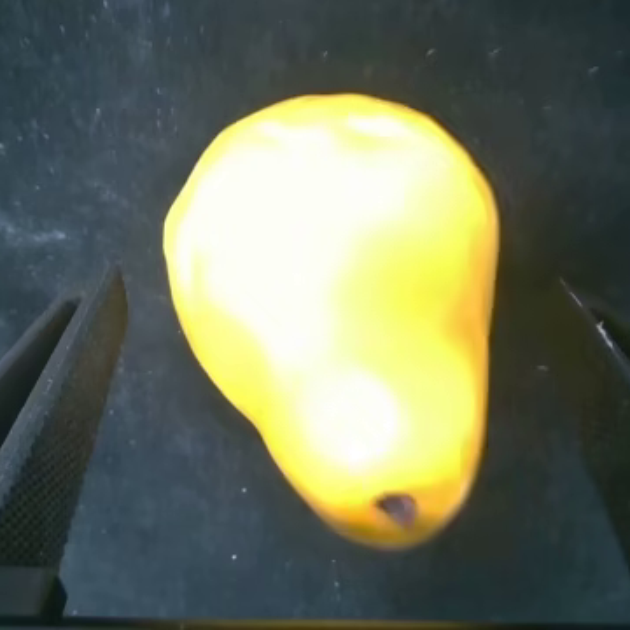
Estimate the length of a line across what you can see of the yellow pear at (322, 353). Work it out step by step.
True span ≈ 6.7 cm
Edges: (311, 506), (341, 94)
Span in pixels = √((341 - 311)² + (506 - 94)²) = 413 px
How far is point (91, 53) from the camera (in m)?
0.127
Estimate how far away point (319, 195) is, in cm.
8.6
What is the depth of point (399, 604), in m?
0.201
